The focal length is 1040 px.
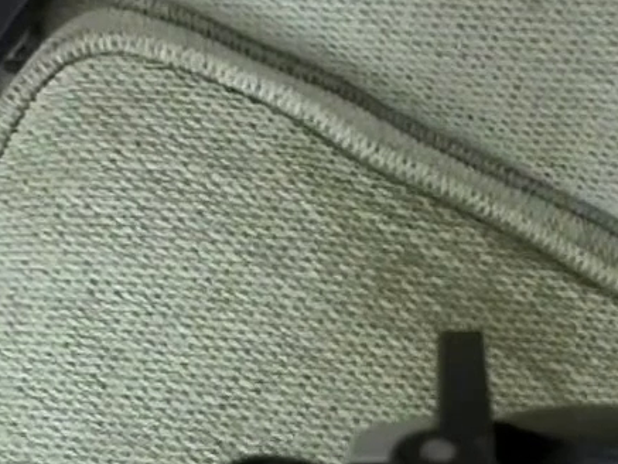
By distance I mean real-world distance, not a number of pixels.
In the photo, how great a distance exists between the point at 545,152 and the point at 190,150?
0.335 ft

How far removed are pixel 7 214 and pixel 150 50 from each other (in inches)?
2.50

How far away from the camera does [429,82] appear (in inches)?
11.82

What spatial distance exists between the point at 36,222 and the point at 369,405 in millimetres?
110

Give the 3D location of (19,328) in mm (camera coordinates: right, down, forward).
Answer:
(-83, 28, 314)

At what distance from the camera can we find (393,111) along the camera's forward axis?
304 millimetres

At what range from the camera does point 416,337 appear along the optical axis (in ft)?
0.976

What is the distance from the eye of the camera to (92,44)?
0.313 meters

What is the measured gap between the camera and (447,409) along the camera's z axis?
5.36 inches

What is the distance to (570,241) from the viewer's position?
0.300 meters

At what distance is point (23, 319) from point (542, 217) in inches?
6.07

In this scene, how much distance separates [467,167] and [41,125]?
0.124m

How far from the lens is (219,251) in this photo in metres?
0.303

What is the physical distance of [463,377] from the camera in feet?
0.476

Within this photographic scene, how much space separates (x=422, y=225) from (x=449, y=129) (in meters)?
0.029

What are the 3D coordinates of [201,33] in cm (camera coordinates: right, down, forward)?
(-3.1, -5.9, 31.7)

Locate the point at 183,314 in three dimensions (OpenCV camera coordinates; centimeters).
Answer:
(-3.5, 2.4, 30.5)

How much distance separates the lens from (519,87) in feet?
0.970
